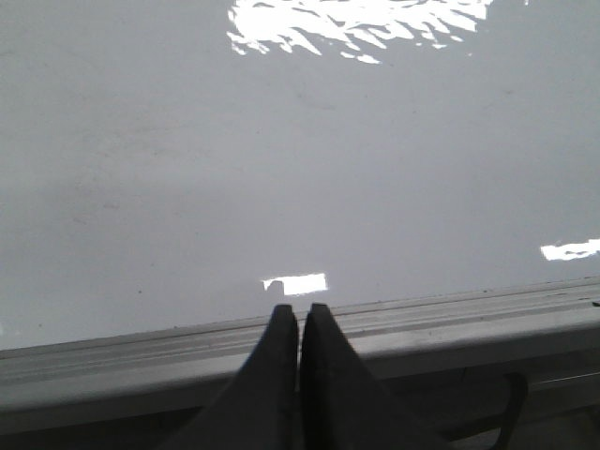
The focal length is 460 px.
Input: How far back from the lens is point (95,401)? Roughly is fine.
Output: Roughly 6 inches.
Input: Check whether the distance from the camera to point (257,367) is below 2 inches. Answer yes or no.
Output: No.
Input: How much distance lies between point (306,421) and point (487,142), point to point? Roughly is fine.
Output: Roughly 6 inches.
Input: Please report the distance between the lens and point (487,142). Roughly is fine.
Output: Roughly 8 inches.
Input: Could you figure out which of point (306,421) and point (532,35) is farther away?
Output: Point (532,35).
